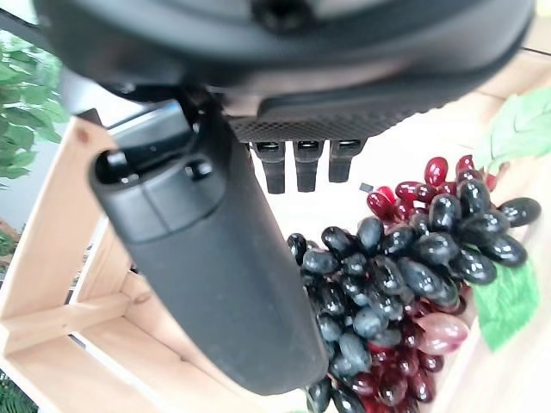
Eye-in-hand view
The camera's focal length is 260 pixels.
The estimated depth of the surface at 253,326 from the camera is 7 cm.
The camera's distance to the surface at 408,194 comes out to 22 cm.
Measured from the camera, the surface at 248,281 is 6 cm away.
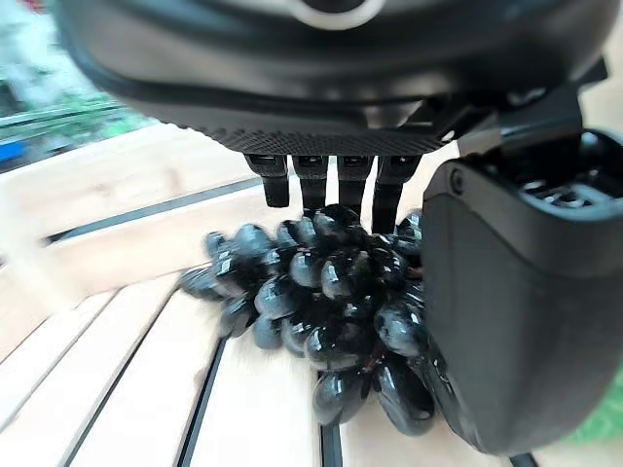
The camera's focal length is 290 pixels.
The estimated depth of the surface at 486,375 from the camera is 7 cm.
The camera's distance to the surface at 37,294 comes out to 27 cm.
Measured from the camera, the surface at 309,244 is 14 cm away.
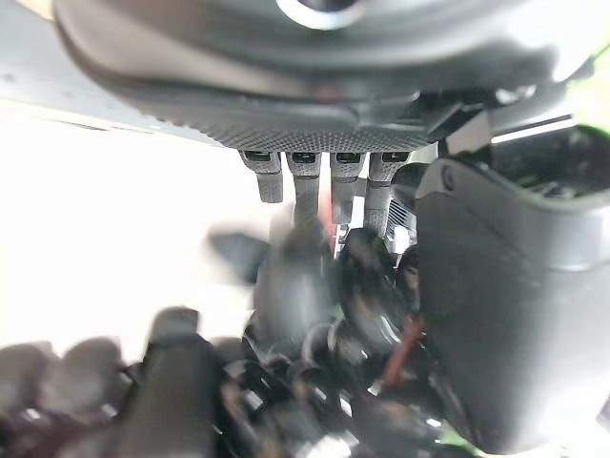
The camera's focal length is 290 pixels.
The estimated depth of the surface at 142,401 from the camera is 8 cm.
The camera's distance to the surface at 247,427 comes out to 8 cm.
Measured from the camera, the surface at 175,76 is 4 cm away.
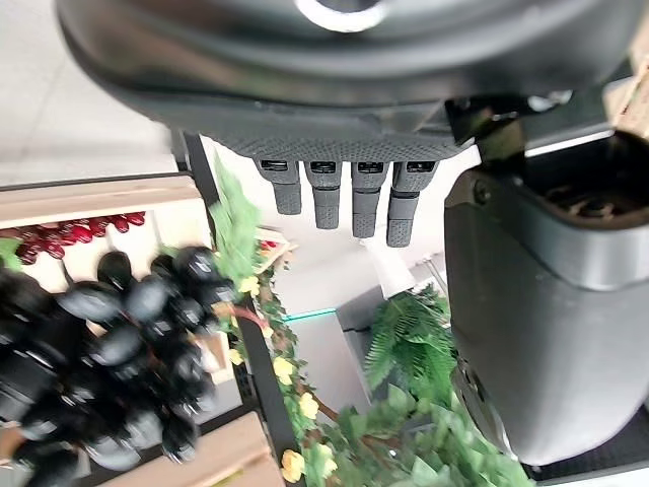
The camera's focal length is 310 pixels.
The estimated depth of the surface at 595,282 from the camera is 5 cm.
The camera's distance to the surface at 344,125 comes out to 6 cm.
Measured from the camera, the surface at 132,373 is 18 cm away.
